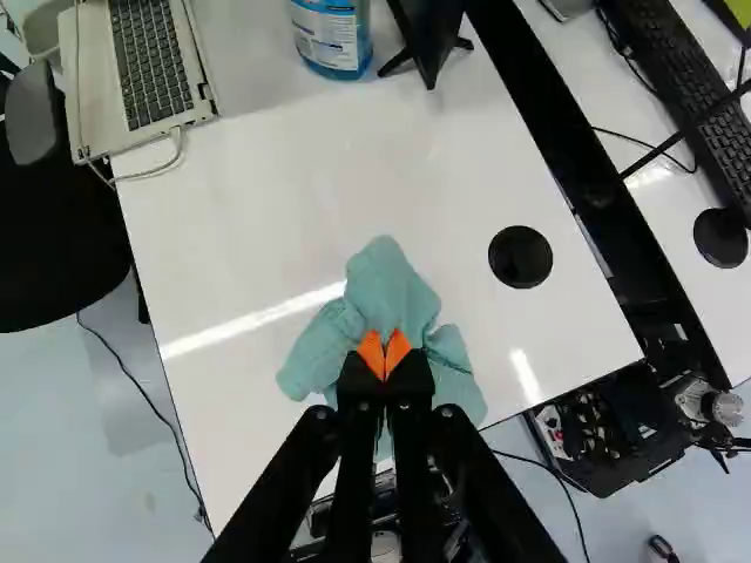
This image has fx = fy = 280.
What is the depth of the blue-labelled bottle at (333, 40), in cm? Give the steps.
Actual size ≈ 10.6 cm
Opposite edges: (295, 40), (370, 40)
Apparent size = 370 - 295 = 75 px
Distance = focal length × actual size / apparent size = 280 × 10.6 / 75 = 39.6 cm
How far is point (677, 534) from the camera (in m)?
1.032
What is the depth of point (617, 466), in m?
0.909
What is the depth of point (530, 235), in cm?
39.3
